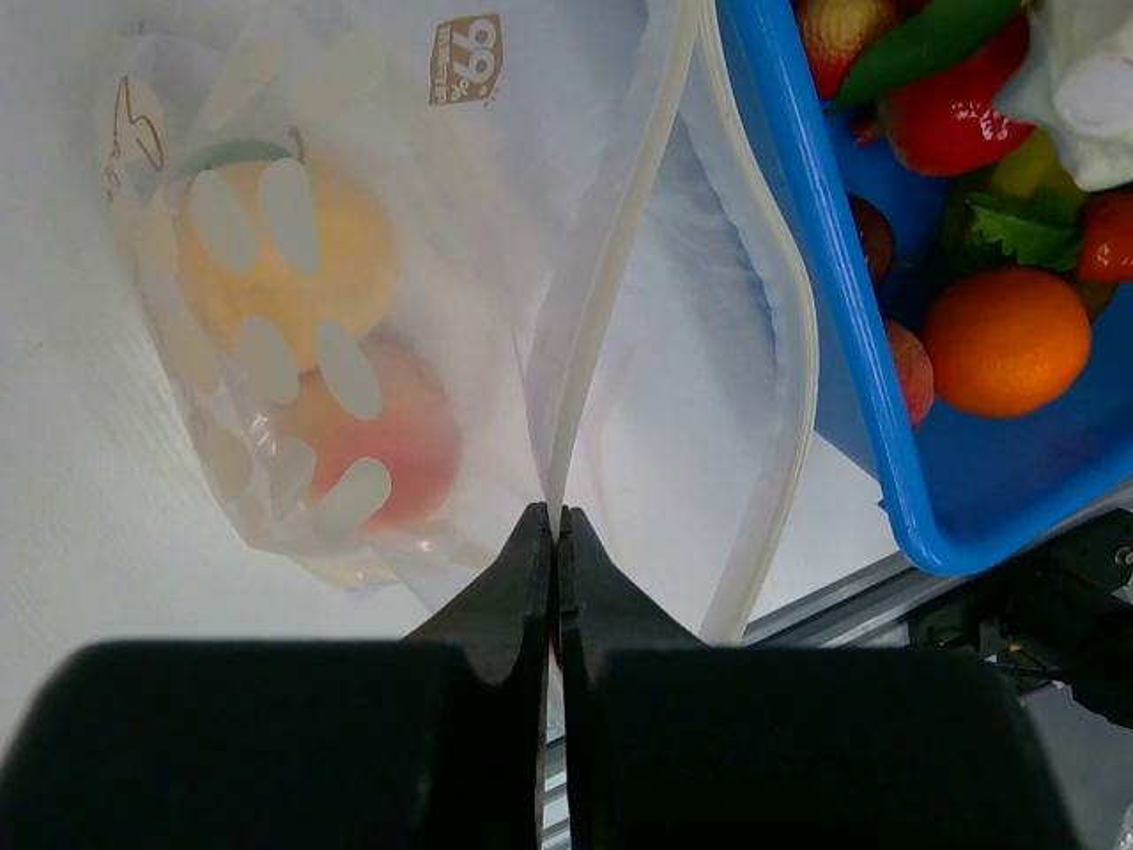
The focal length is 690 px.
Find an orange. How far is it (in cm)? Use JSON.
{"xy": [1004, 337], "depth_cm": 32.1}
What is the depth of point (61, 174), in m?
0.27
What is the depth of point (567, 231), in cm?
34.1
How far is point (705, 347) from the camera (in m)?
0.37
